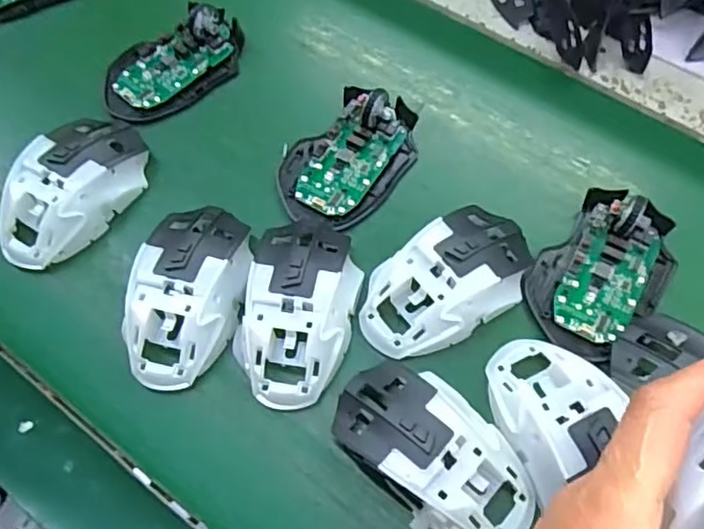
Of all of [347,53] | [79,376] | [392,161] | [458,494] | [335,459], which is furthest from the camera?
[347,53]

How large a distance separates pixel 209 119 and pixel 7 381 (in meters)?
0.221

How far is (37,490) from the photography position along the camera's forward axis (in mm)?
339

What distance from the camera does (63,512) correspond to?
331mm

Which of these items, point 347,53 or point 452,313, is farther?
point 347,53

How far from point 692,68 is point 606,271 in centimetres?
20.4

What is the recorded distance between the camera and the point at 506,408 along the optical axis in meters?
0.335

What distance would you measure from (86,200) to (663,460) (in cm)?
35.9

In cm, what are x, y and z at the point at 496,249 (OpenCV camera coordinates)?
(8.6, -0.9, 36.5)

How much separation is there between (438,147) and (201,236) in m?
0.179

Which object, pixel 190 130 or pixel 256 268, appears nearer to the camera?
pixel 256 268

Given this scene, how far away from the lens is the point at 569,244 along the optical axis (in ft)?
1.298

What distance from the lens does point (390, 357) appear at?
36.2 cm

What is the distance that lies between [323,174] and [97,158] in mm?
149

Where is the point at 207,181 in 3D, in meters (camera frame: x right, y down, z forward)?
(-0.100, -0.057, 0.424)

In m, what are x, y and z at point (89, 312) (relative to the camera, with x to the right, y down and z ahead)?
(-0.171, 0.032, 0.399)

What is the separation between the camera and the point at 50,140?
0.408 m

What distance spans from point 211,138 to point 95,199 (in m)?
0.092

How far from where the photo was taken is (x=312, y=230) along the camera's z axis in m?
0.388

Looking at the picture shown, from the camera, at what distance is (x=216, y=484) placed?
34.5cm

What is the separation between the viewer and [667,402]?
177 mm

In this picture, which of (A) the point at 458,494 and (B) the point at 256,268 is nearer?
(A) the point at 458,494

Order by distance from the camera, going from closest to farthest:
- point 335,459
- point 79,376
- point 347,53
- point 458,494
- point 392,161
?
point 458,494, point 335,459, point 79,376, point 392,161, point 347,53
